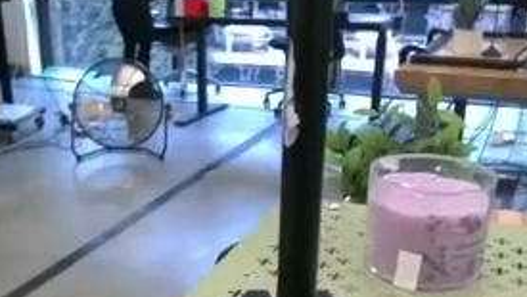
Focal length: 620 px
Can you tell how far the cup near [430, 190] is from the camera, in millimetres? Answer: It's 256 mm away.
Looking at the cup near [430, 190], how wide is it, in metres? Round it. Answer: About 0.05 m across.
